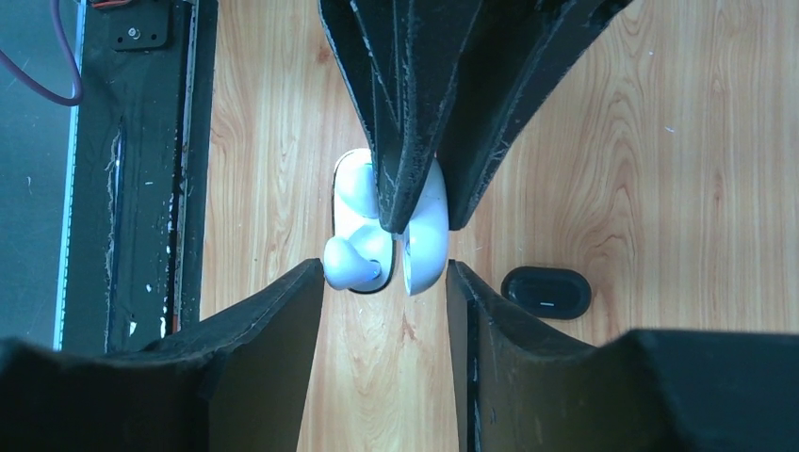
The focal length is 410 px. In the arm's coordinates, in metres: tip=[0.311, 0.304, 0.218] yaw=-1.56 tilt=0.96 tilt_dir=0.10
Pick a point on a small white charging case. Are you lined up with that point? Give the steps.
Small white charging case: at (426, 252)
Spot straight below the gripper: (379, 272)
Error right in the picture ≈ 0.019 m
Error up in the picture ≈ 0.007 m
Picture right, in the arm's axes = (cos(yaw), sin(yaw)) = (cos(-1.56), sin(-1.56)) = (0.011, -1.000)
Picture up, in the arm's axes = (-sin(yaw), cos(yaw)) = (1.000, 0.011)
Move = error right × picture right + error up × picture up = 0.019 × (0.011, -1.000) + 0.007 × (1.000, 0.011) = (0.007, -0.019) m
Target = tip + move = (0.311, 0.304) + (0.007, -0.019) = (0.318, 0.285) m
Length of the move = √(0.007² + (-0.019)²) = 0.02025 m
Lined up (within 0.02 m)? 0.02025 ≥ 0.02, so no
